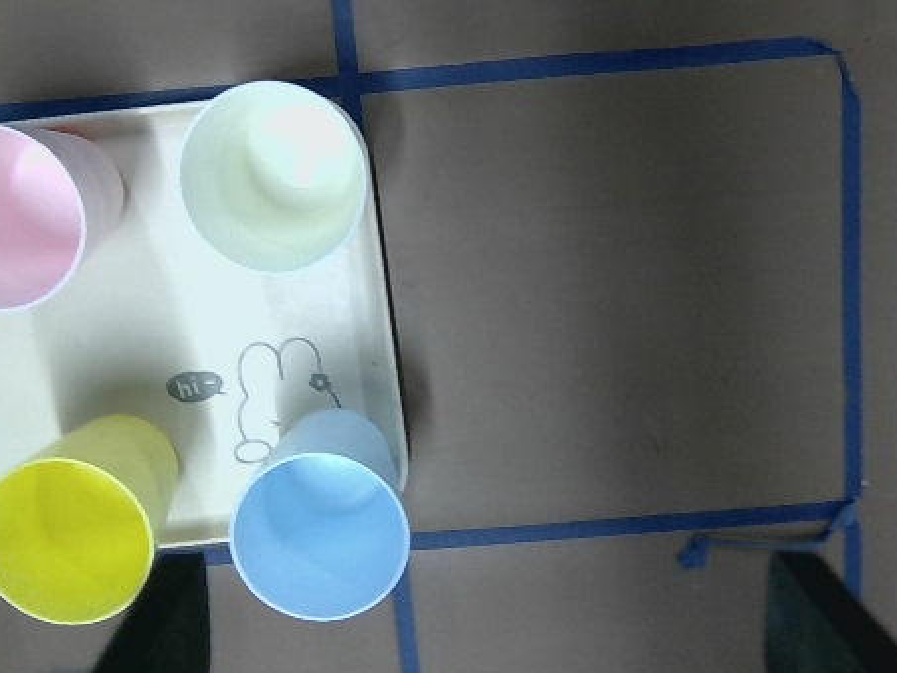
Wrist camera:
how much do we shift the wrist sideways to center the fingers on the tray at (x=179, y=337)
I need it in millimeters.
Roughly 138 millimeters to the left.
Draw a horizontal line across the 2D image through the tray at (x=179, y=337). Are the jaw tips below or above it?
The jaw tips appear below the tray at (x=179, y=337) in the 2D image.
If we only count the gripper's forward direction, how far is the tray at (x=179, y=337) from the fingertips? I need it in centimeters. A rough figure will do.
It's 30 centimeters.
